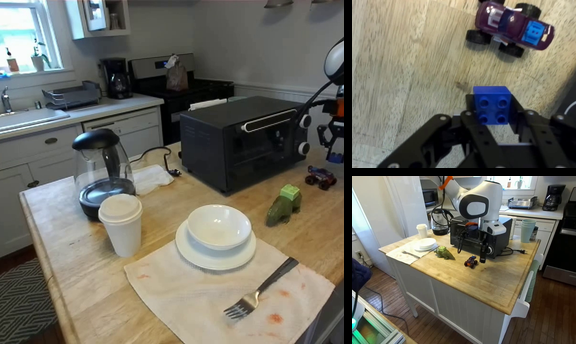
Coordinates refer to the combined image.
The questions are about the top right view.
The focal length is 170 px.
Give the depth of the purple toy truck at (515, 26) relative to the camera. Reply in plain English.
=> The depth is 15.7 centimeters.
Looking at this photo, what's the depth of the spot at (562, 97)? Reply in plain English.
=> Approximately 23.2 centimeters.
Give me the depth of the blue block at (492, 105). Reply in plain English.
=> 14.9 centimeters from the camera.
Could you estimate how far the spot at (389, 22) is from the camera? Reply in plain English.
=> 19.0 centimeters from the camera.
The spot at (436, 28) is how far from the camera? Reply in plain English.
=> Around 19.5 centimeters.
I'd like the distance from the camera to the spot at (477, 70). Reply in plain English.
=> Estimated at 21.3 centimeters.
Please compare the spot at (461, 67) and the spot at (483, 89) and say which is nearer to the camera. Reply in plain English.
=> Closer: the spot at (483, 89)
